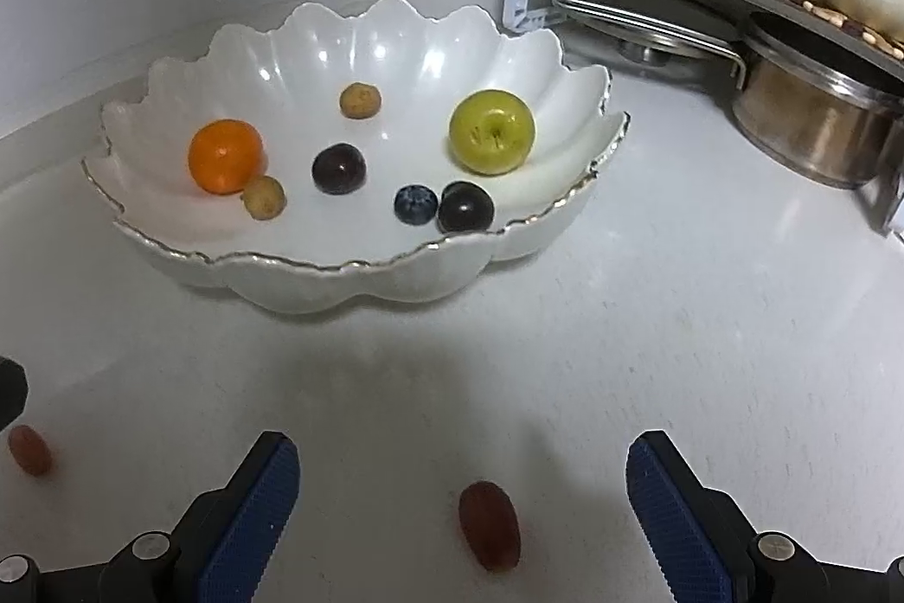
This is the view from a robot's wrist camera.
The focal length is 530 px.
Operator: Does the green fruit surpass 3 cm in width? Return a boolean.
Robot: true
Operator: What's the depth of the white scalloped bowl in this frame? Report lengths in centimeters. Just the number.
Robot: 15.6
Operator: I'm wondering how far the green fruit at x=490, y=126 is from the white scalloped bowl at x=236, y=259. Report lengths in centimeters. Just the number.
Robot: 16.6
